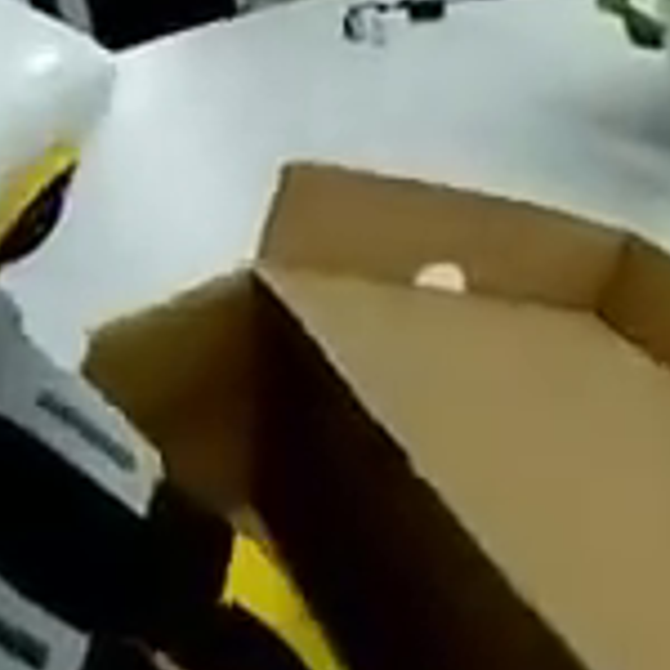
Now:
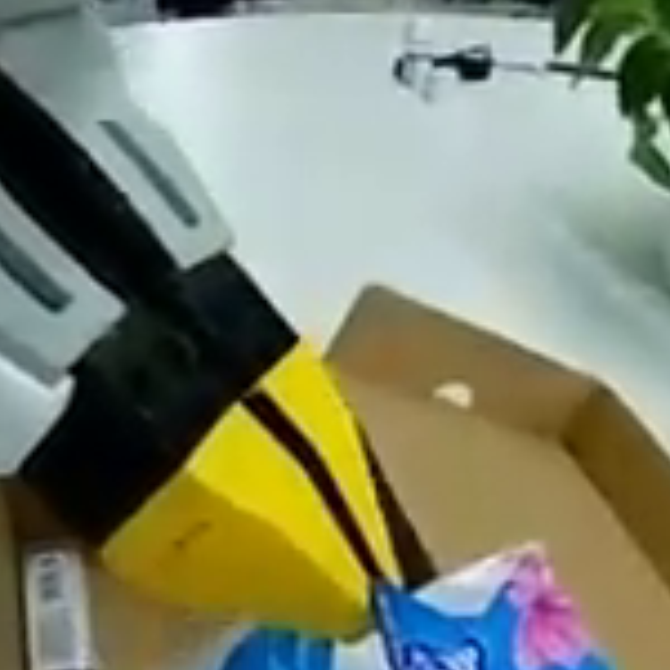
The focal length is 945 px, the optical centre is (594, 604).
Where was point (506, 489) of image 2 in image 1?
[534, 375]
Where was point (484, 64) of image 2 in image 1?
[436, 3]
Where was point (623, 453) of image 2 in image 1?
out of view
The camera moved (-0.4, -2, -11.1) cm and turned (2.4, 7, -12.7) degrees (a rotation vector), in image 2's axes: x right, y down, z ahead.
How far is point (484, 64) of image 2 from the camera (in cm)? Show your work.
Match in image 1: (436, 3)
Lens distortion: too large to triangulate
Depth ≈ 112.7 cm
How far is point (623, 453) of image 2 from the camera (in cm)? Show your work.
Match in image 1: out of view, so can't triangulate
Depth ≈ 46.6 cm
